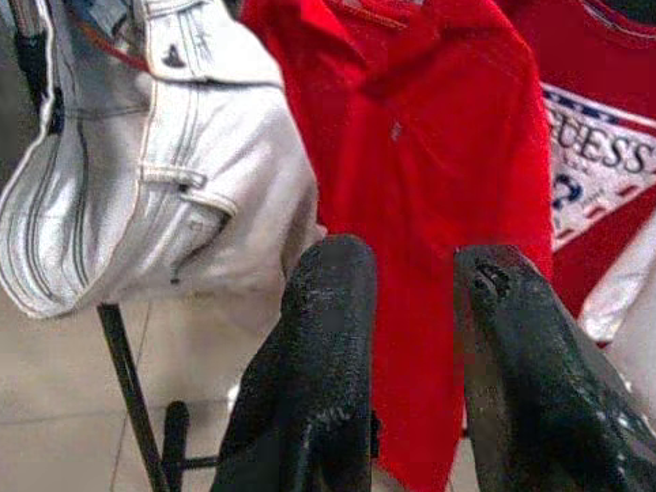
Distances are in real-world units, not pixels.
The segment joining point column 411, row 38 and point column 304, row 3 has a length of 5 inches.
Point column 638, row 127 is at a depth of 20 inches.
The straight-line distance between point column 638, row 127 and point column 536, row 329 is 21 inches.
A straight line from point column 327, row 358 to point column 468, row 61 would be 15 inches long.
From the lens, point column 304, row 3 is about 19 inches away.
Seen from the camera, point column 619, row 29 lies at a depth of 19 inches.
With point column 536, row 329 set to zero depth, point column 468, row 61 sits at 13 inches.
Measured from the camera, point column 411, row 38 is 17 inches away.
